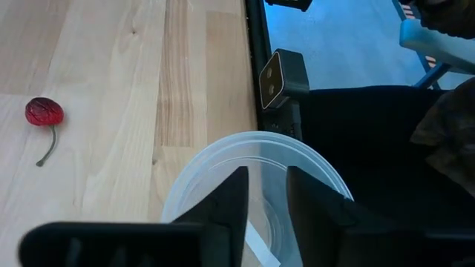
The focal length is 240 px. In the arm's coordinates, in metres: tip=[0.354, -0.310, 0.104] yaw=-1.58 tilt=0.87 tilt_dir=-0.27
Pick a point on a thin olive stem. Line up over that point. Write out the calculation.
Thin olive stem: pixel (40, 162)
Going straight down, the gripper lands at: (216, 215)
Gap right in the picture: about -0.135 m
Gap up in the picture: about 0.032 m
Picture right, in the arm's axes = (cos(yaw), sin(yaw)) = (cos(-1.58), sin(-1.58)) = (-0.009, -1.000)
Picture up, in the arm's axes = (-sin(yaw), cos(yaw)) = (1.000, -0.009)
Move = gap right * picture right + gap up * picture up = -0.135 * (-0.009, -1.000) + 0.032 * (1.000, -0.009) = (0.033, 0.135) m
New position = tip + move = (0.354, -0.310) + (0.033, 0.135) = (0.387, -0.175) m
Distance to move = sqrt(0.033^2 + 0.135^2) = 0.139 m
Lined up before moving (within 0.02 m)? 0.139 >= 0.02, so no
